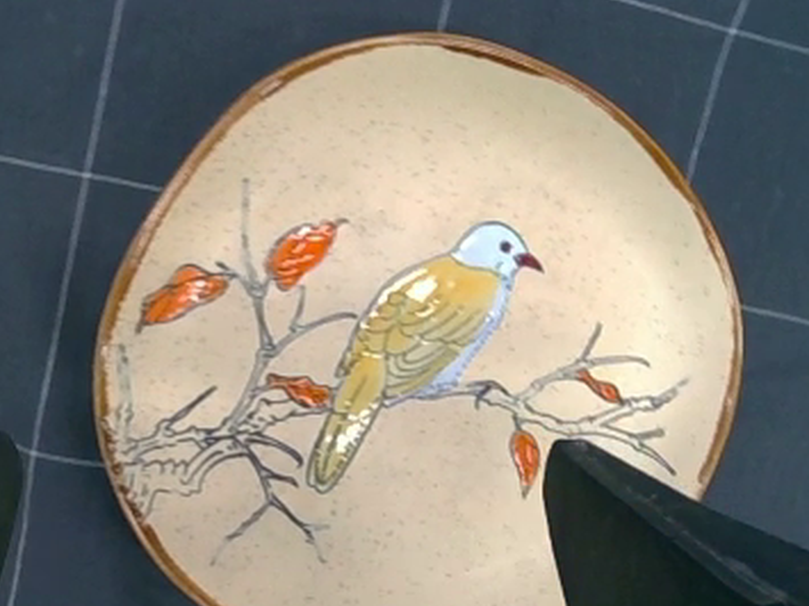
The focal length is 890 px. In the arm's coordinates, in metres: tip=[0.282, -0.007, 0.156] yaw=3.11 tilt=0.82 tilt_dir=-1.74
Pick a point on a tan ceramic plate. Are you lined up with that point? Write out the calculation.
Tan ceramic plate: pixel (415, 363)
Where the gripper would land, going straight down: (237, 375)
Error right in the image ≈ 0.057 m
Error up in the image ≈ 0.004 m
Image right, in the arm's axes = (cos(yaw), sin(yaw)) = (cos(3.11), sin(3.11)) = (-1.000, 0.032)
Image up, in the arm's axes = (-sin(yaw), cos(yaw)) = (-0.032, -1.000)
Move = error right × image right + error up × image up = 0.057 × (-1.000, 0.032) + 0.004 × (-0.032, -1.000) = (-0.057, -0.002) m
Goal = tip + move = (0.282, -0.007) + (-0.057, -0.002) = (0.225, -0.009) m
Length of the move = √((-0.057)² + (-0.002)²) = 0.057 m
Lined up (within 0.02 m)? 0.057 ≥ 0.02, so no
